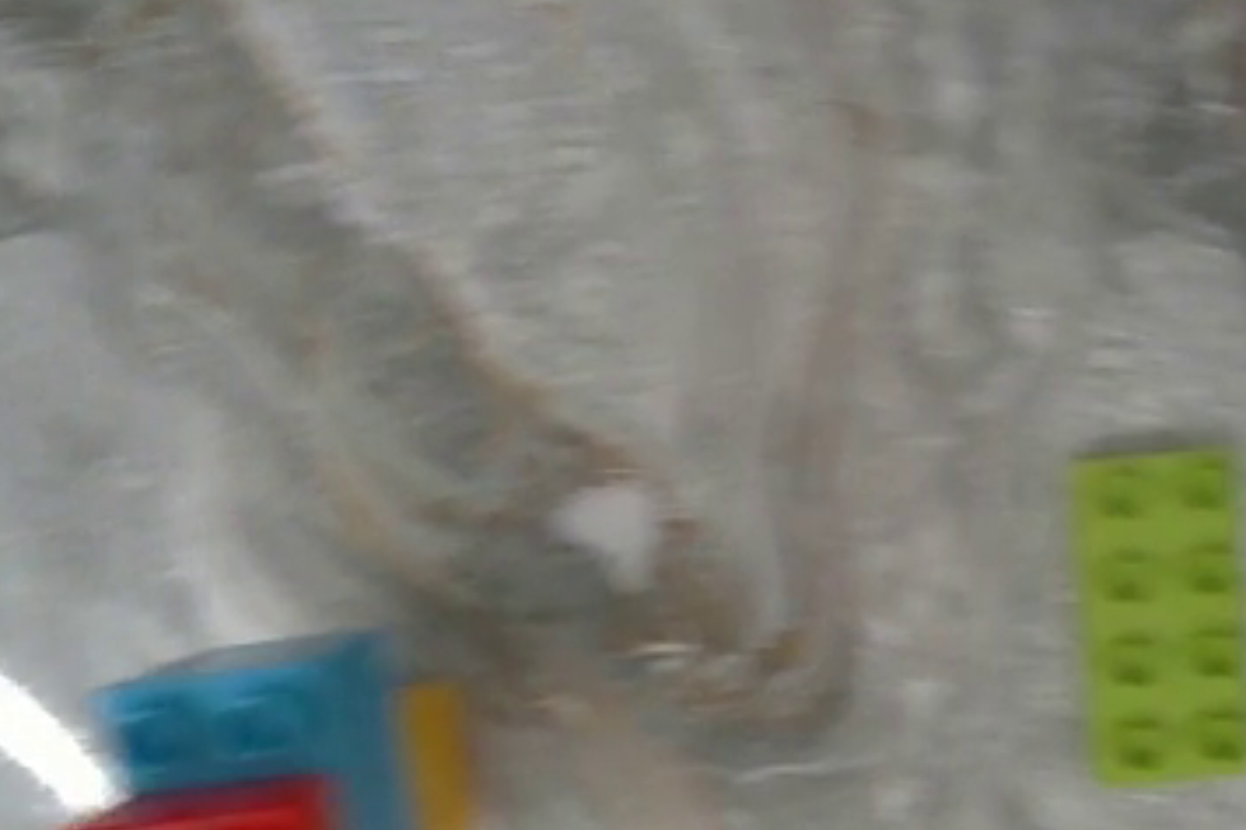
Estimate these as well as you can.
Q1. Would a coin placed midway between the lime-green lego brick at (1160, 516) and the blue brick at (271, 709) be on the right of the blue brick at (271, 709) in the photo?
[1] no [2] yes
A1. [2] yes

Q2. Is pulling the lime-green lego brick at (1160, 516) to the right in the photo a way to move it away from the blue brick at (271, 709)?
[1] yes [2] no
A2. [1] yes

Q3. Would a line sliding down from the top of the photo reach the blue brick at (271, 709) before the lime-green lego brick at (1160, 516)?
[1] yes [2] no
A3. [2] no

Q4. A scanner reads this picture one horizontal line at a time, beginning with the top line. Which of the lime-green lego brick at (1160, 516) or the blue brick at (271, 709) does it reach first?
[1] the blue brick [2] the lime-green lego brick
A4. [2] the lime-green lego brick

